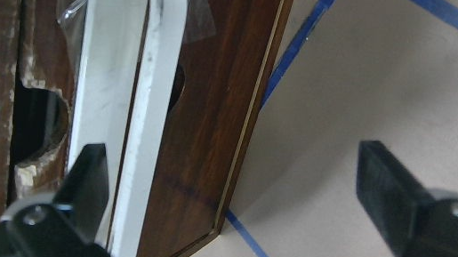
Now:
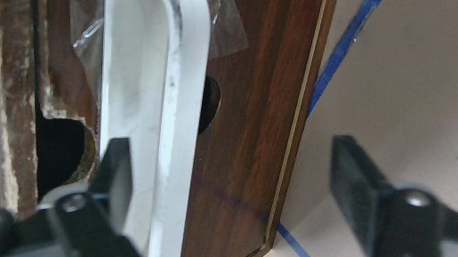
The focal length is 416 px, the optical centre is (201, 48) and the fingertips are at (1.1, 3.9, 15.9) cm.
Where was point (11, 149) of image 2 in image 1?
out of view
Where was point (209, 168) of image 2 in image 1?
[169, 148]
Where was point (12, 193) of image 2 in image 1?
out of view
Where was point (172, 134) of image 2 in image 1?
[146, 104]
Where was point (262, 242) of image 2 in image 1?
[211, 227]
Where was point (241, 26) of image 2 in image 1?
[210, 15]
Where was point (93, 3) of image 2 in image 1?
out of view
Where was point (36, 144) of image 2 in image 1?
[13, 112]
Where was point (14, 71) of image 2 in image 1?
[0, 40]
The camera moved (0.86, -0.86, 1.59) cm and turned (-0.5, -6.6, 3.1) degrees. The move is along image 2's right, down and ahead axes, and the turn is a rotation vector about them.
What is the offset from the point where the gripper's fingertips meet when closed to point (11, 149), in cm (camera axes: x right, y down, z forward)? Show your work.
Same point in image 1: out of view, so can't triangulate
Estimated depth ≈ 15.1 cm
Right of the camera = (x − centre x) × depth ÷ focal length = (11 − 201) × 15.1 ÷ 416 = -6.9 cm
Down from the camera = (y − centre y) × depth ÷ focal length = (149 − 48) × 15.1 ÷ 416 = 3.7 cm
From the fingertips = (right, down, depth) − fingertips = (-6.9, 3.7, 15.1) − (1.1, 3.9, 15.9) = (-8.0, -0.2, -0.8) cm
Is that point where the fingertips would close? no
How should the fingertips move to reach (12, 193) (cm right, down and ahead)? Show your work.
Same point in image 1: out of view, so can't triangulate
Estimated depth ≈ 15.9 cm
Right of the camera = (x − centre x) × depth ÷ focal length = (12 − 201) × 15.9 ÷ 416 = -7.2 cm
Down from the camera = (y − centre y) × depth ÷ focal length = (193 − 48) × 15.9 ÷ 416 = 5.5 cm
From the fingertips = (right, down, depth) − fingertips = (-7.2, 5.5, 15.9) − (1.1, 3.9, 15.9) = (-8.3, 1.6, 0.0) cm
Is that point where the fingertips would close? no
